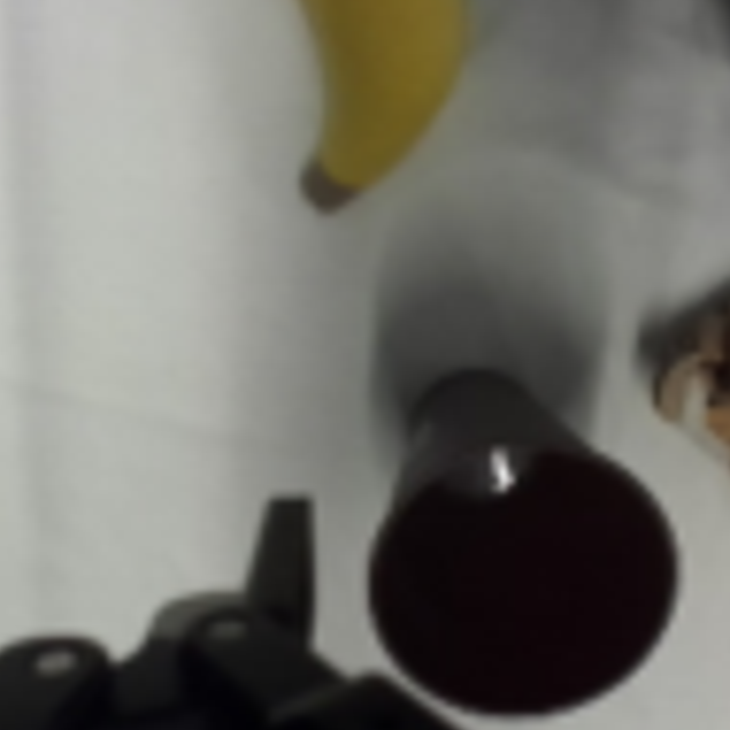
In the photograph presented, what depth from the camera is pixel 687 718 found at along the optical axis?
1.426 feet

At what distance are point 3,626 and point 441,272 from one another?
10.14 inches

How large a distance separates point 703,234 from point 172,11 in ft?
0.737

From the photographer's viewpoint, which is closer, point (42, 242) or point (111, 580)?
point (42, 242)

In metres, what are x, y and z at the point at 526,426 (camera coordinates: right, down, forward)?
(0.054, 0.021, 0.307)

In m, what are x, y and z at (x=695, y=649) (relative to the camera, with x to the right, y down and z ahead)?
(0.155, 0.133, 0.424)

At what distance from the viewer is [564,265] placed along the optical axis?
379 millimetres

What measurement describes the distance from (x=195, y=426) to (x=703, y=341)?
21.1 cm

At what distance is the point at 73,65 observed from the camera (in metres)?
0.364

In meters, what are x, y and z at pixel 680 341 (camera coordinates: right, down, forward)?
(0.126, -0.009, 0.367)

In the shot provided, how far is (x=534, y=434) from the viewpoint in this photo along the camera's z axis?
296 millimetres

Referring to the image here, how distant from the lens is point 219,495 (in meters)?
0.410

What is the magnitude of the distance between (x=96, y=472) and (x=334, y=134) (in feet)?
0.588

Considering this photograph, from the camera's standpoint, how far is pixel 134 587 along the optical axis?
42.3cm

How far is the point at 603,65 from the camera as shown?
358 millimetres

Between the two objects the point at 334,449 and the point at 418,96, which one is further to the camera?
the point at 334,449

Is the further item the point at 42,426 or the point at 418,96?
the point at 42,426

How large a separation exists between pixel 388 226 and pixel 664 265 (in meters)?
0.114

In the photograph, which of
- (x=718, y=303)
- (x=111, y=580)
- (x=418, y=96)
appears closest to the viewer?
(x=418, y=96)

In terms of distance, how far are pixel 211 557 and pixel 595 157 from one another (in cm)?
23.8

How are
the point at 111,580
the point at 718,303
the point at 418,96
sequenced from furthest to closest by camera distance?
the point at 111,580 → the point at 718,303 → the point at 418,96

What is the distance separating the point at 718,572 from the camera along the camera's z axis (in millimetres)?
414

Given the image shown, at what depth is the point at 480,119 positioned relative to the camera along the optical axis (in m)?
0.364
